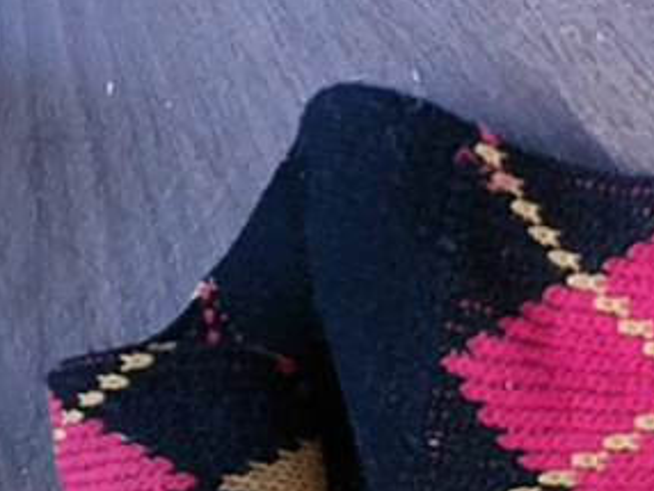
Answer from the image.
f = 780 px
I'd like the distance from the camera to the point at (540, 277). Use millimetres.
Answer: 77
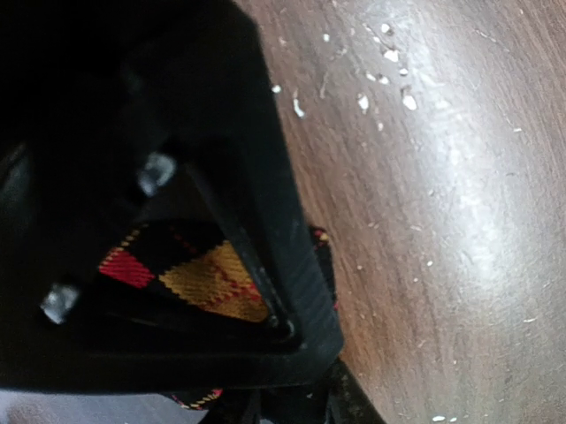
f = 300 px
I'd like the distance from the camera to the point at (300, 53). Use millimetres.
Answer: 78
